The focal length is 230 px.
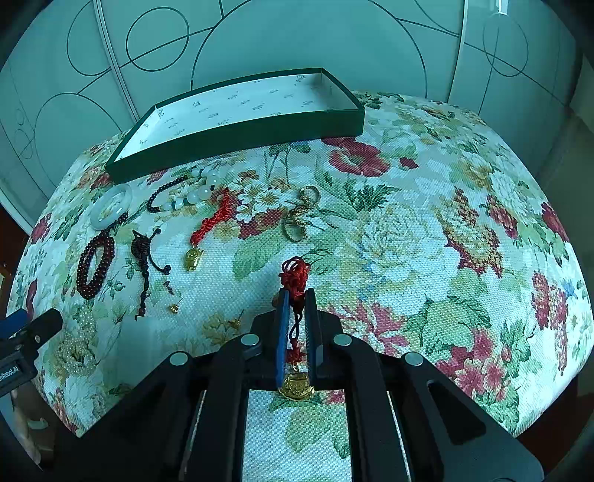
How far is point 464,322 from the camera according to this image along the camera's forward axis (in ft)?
0.390

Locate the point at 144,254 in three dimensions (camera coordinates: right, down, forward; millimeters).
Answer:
(-130, 13, 165)

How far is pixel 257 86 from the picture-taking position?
1.125 feet

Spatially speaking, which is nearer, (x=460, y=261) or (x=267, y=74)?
(x=460, y=261)

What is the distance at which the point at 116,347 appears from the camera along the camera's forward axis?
0.122 metres

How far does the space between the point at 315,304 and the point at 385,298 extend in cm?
5.8

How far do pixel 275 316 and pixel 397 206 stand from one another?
5.48 inches

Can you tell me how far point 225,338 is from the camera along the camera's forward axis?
129 mm

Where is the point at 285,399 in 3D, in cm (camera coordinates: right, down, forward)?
(-0.7, 9.0, 10.6)

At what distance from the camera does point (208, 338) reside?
128 millimetres

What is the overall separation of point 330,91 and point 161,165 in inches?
10.89

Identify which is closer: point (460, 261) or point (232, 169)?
point (460, 261)

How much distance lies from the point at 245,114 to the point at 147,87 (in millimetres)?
285

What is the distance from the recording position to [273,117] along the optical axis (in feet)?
0.690

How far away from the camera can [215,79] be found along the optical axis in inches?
13.76

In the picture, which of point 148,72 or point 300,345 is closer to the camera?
point 300,345

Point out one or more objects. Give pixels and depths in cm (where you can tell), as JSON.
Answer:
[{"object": "red knotted cord charm", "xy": [295, 273]}, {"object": "open green box", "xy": [241, 135], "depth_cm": 22.4}, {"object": "black-and-white bead string", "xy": [186, 193]}, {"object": "gold charm", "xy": [214, 223], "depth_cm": 17.6}]

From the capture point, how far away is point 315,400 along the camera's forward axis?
0.105 meters
